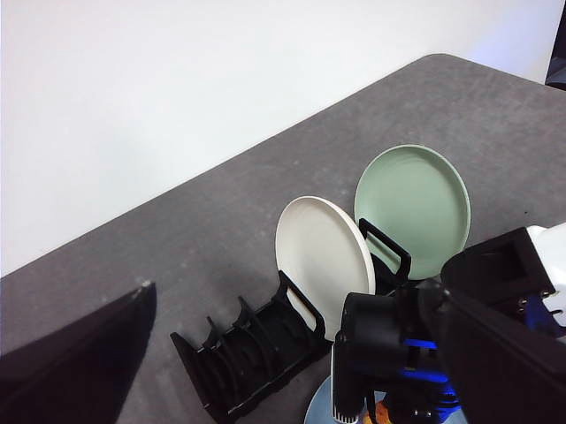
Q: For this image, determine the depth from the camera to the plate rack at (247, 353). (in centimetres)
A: 57.3 cm from the camera.
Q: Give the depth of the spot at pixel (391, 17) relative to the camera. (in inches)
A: It's about 39.4 in away.
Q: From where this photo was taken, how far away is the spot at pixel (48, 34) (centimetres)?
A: Close to 63.1 cm.
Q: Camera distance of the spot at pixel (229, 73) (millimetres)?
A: I'd say 836 mm.
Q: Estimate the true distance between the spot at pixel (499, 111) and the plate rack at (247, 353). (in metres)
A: Close to 0.756 m.
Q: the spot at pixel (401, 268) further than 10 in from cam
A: yes
